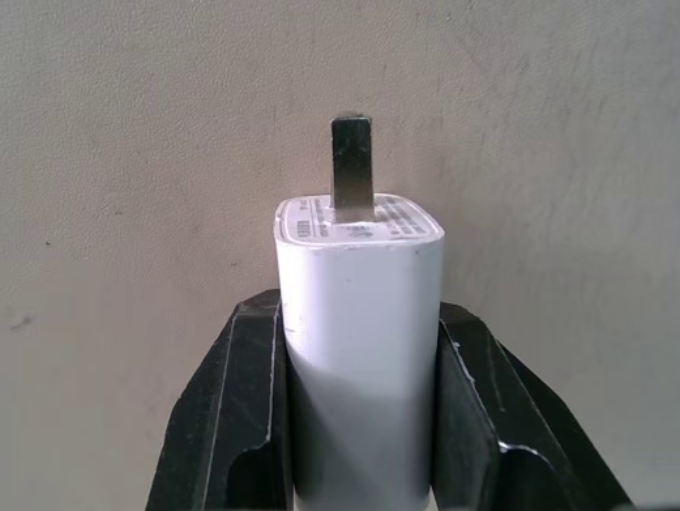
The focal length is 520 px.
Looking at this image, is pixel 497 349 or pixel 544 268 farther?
pixel 544 268

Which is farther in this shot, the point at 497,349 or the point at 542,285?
the point at 542,285

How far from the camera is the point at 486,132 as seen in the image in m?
0.10

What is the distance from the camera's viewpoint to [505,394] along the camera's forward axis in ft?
0.22

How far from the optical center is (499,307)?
11.7cm

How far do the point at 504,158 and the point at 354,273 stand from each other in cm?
5.4

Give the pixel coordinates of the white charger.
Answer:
[358,354]

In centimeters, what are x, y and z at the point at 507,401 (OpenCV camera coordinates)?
(2.1, 1.8, 6.5)

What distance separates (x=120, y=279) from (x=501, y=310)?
0.08 m

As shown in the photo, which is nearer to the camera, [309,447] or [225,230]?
[309,447]

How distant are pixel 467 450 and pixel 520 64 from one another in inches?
2.85

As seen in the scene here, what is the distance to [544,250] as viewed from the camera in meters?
0.11

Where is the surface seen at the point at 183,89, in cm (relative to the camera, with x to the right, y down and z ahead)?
(-3.0, -3.2, 9.7)

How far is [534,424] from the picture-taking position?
6.4cm

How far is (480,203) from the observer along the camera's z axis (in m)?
0.11

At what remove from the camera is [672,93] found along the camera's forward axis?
0.11m

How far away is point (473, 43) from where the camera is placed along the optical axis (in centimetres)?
9.9
